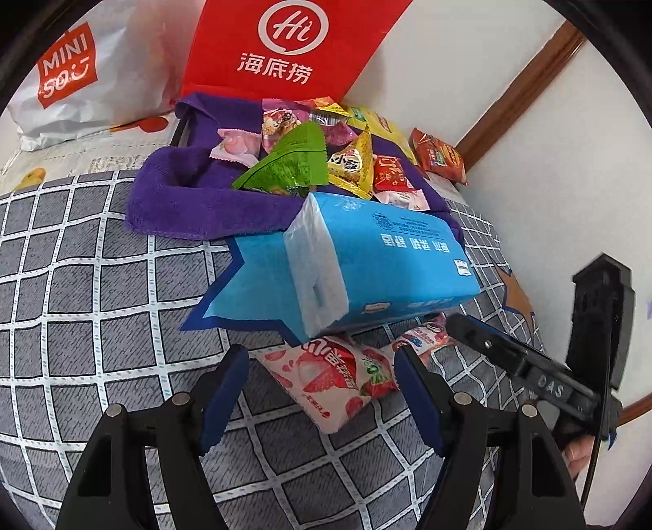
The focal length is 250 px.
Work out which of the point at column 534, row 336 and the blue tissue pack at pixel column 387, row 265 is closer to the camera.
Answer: the blue tissue pack at pixel column 387, row 265
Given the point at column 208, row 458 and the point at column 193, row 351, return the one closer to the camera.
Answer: the point at column 208, row 458
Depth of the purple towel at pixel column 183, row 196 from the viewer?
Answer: 5.4 inches
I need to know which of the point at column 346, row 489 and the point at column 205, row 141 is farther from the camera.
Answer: the point at column 205, row 141
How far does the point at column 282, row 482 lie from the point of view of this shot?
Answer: 4.2 inches
